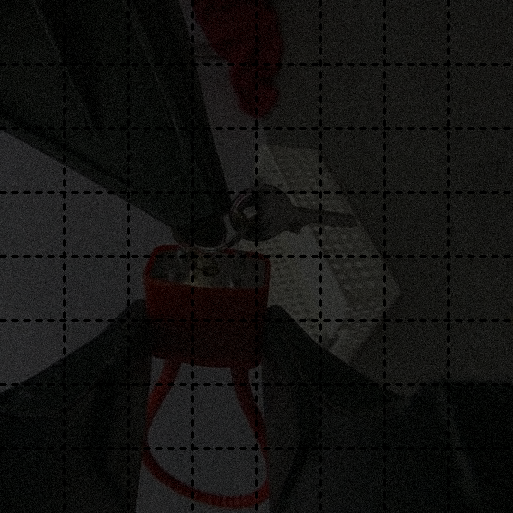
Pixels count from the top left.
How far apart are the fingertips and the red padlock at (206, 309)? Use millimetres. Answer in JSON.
{"value_mm": 28}
